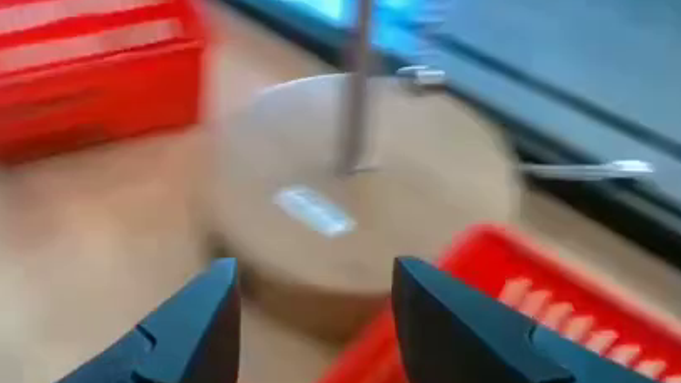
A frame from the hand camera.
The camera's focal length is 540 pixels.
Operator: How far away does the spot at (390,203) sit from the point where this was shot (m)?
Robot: 0.227 meters.
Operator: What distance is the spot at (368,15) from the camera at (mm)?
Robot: 189 millimeters.
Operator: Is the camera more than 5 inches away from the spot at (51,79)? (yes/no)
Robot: Yes.
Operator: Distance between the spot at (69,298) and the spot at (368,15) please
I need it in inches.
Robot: 6.7 inches.
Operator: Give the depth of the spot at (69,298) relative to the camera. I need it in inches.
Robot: 8.8 inches.
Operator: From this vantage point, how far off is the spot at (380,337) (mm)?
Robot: 158 millimeters.
